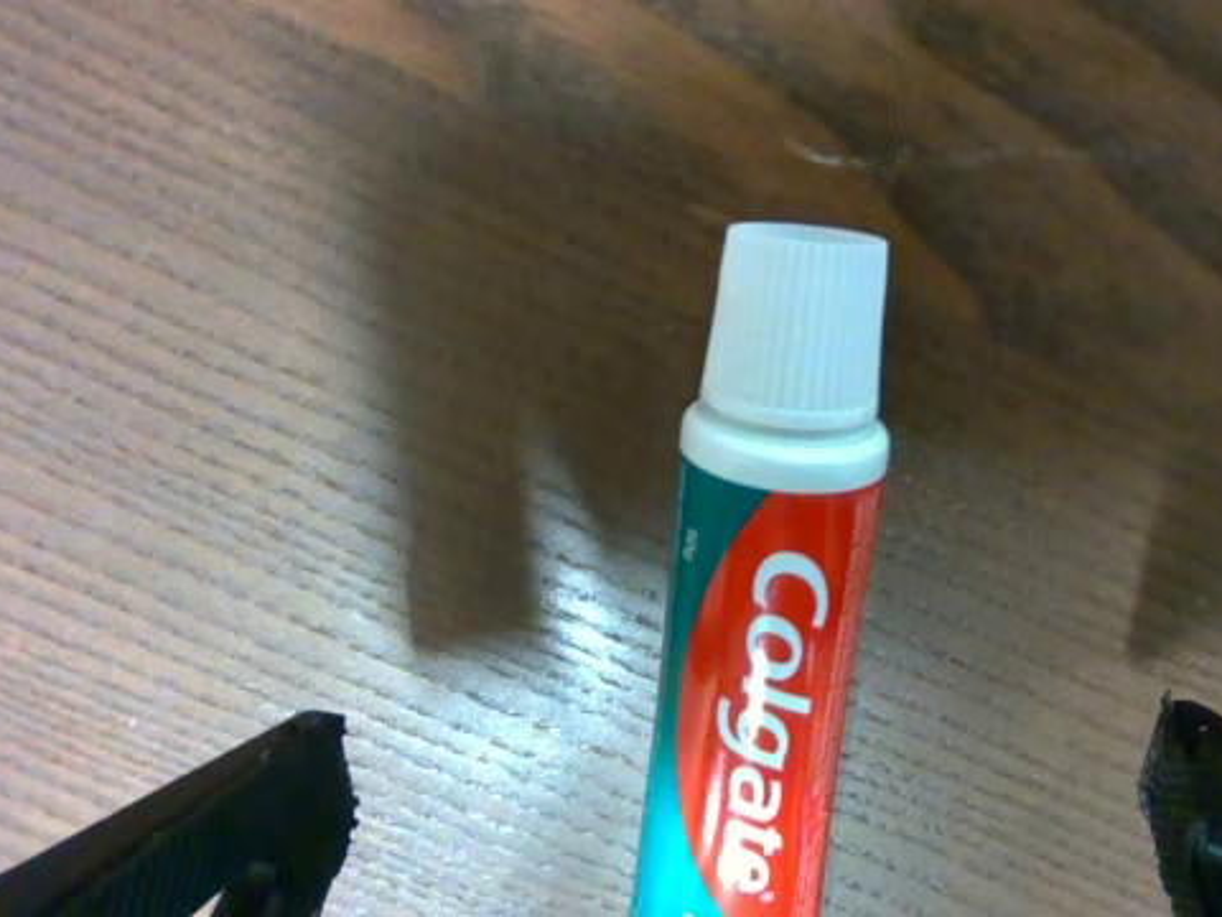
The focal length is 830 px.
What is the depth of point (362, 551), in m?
0.107
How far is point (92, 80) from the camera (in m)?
0.091
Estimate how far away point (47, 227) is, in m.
0.097
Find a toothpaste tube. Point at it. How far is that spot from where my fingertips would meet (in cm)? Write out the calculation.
Where the fingertips would meet: at (722, 752), depth ≈ 9.5 cm
Toothpaste tube: at (782, 429), depth ≈ 7.9 cm
Forward = object depth - fingertip depth = 7.9 - 9.5 = -1.6 cm
Right of the fingertips ≈ 0.6 cm
Down from the fingertips ≈ -3.7 cm
Distance = √(forward² + right² + down²) = √((-1.6)² + 0.6² + (-3.7)²) = 4.1 cm
